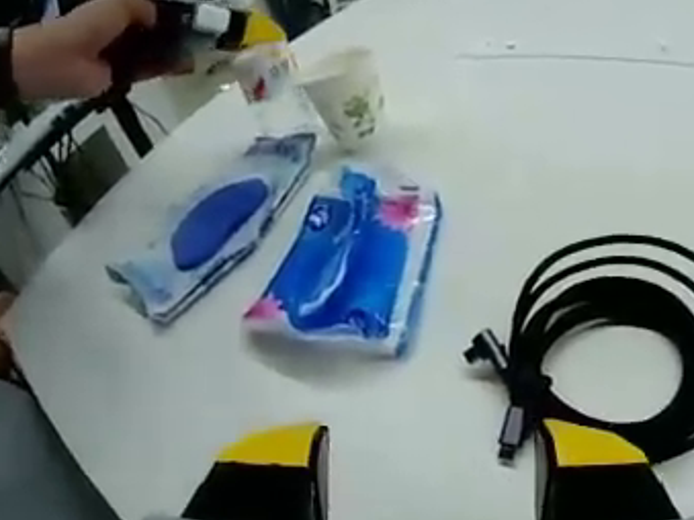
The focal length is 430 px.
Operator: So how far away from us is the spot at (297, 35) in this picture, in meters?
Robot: It's roughly 3.452 meters from the lens.
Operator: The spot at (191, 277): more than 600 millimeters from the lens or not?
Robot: no
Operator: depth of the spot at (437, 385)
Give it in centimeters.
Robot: Roughly 20.5 centimeters.
